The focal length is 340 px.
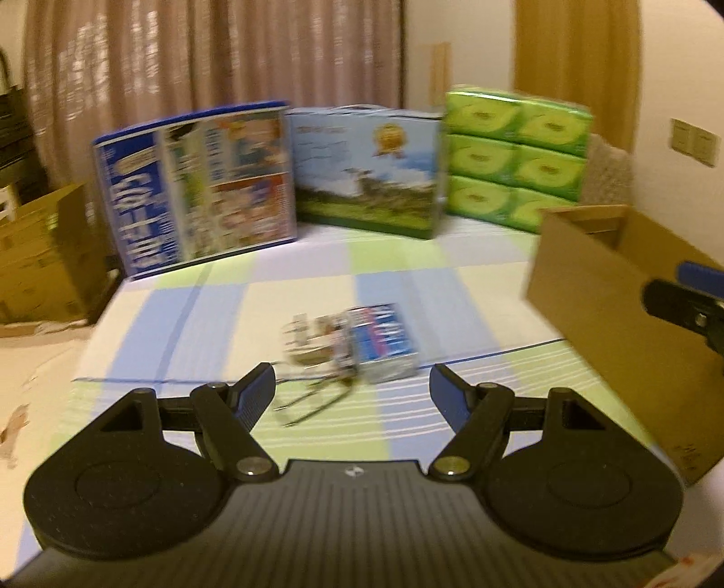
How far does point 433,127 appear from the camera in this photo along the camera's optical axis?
0.44 meters

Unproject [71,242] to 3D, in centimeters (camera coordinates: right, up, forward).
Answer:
(-89.4, 14.0, 78.7)

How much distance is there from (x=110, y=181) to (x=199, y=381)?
0.981 feet

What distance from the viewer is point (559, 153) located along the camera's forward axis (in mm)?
468

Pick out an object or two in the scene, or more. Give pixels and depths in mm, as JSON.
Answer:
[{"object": "blue printed box", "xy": [199, 190], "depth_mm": 427}, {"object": "blurred pale packet", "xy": [312, 342], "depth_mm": 326}, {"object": "green tissue pack", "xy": [516, 149], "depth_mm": 507}, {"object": "landscape-printed carton", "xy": [367, 168], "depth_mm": 509}]

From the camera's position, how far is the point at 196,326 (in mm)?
371

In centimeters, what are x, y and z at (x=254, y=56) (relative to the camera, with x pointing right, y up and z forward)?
(-41.2, 96.4, 113.1)

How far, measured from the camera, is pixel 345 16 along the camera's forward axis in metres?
1.05

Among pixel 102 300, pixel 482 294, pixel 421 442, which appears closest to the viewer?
pixel 421 442

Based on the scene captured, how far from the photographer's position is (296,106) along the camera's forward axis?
4.117 feet

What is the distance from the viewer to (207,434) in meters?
0.07

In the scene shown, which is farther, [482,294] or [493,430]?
[482,294]

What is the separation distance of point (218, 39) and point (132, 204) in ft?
3.63

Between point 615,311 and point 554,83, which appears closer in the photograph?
point 615,311

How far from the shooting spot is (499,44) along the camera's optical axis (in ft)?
1.92

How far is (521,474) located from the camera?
0.05 metres

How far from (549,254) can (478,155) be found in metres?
0.28

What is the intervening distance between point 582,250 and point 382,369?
0.792 feet
